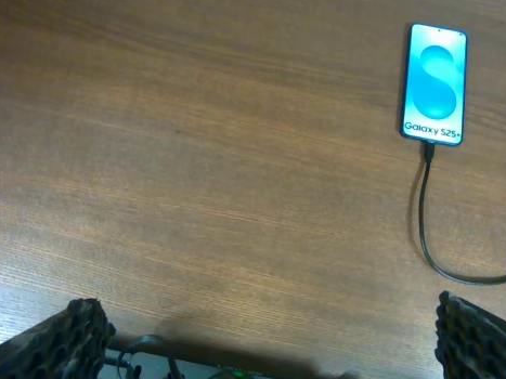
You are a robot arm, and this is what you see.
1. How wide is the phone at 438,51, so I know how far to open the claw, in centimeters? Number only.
7.5
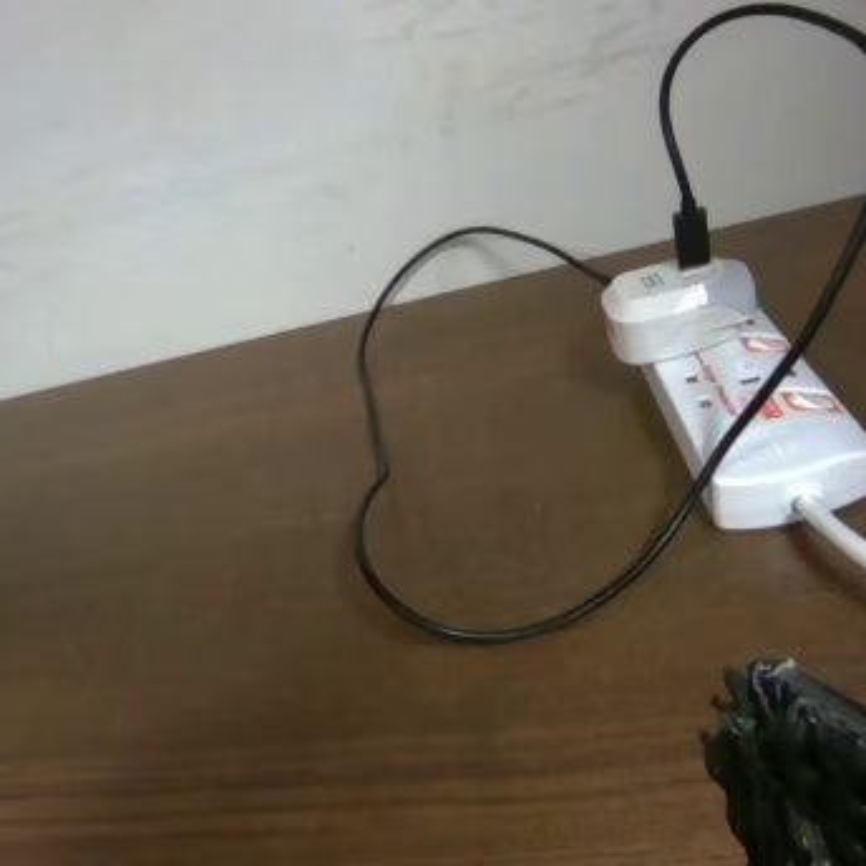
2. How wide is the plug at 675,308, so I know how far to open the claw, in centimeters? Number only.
4.6
